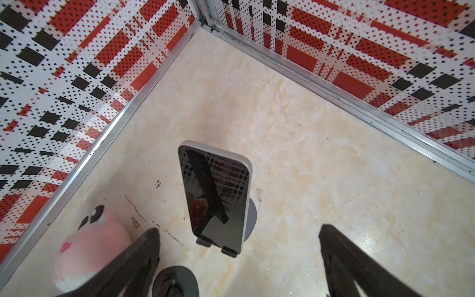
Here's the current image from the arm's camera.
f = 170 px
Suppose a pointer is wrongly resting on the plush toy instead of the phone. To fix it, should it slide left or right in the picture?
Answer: right
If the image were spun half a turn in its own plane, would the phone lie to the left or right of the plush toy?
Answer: left
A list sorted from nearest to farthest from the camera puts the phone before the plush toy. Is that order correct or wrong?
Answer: correct
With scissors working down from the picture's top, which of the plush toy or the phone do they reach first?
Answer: the phone
